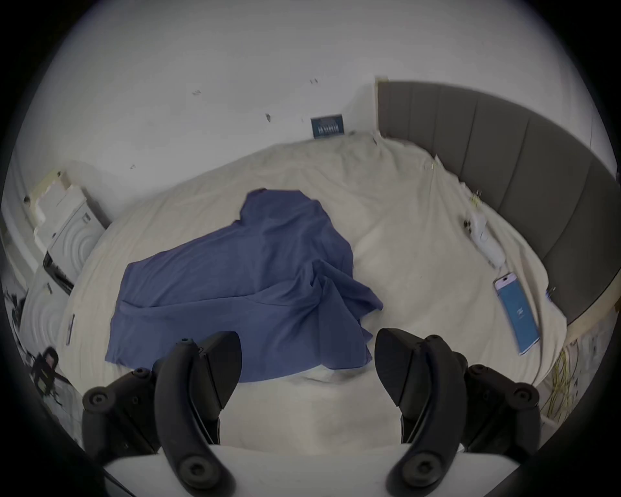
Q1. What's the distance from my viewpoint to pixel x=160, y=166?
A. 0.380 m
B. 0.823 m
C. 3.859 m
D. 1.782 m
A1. B

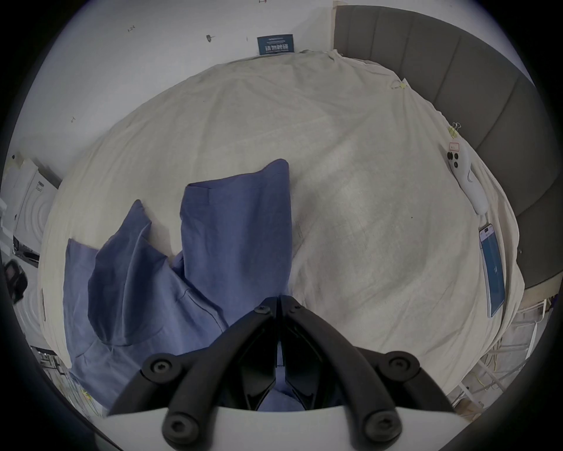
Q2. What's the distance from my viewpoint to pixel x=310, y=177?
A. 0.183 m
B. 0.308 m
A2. A

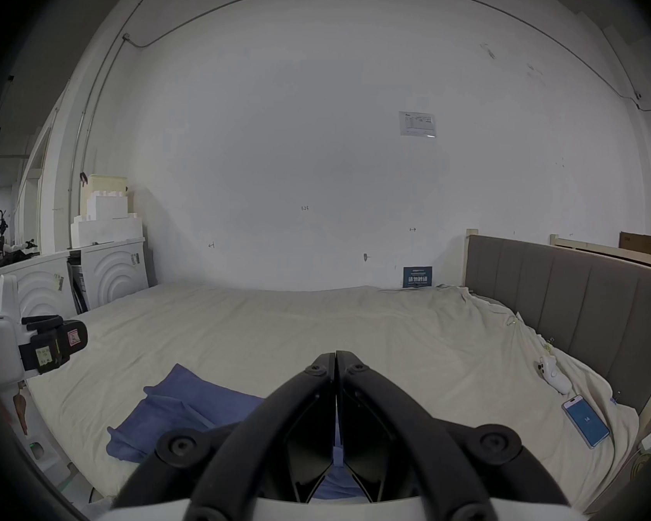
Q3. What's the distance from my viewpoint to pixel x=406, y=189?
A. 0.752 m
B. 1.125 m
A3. B

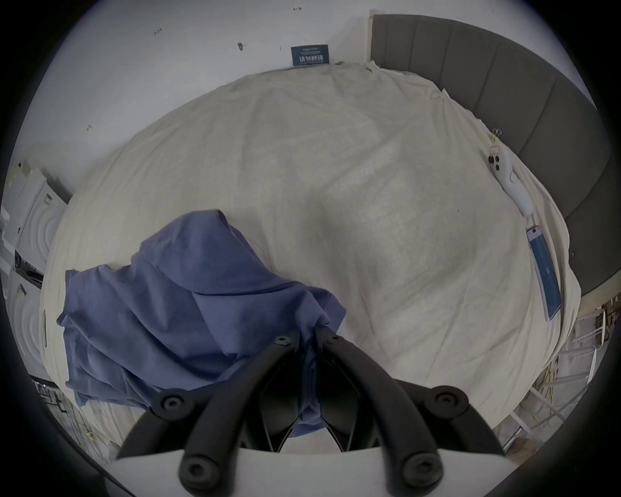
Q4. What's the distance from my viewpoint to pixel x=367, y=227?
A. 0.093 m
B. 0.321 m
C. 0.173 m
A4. C

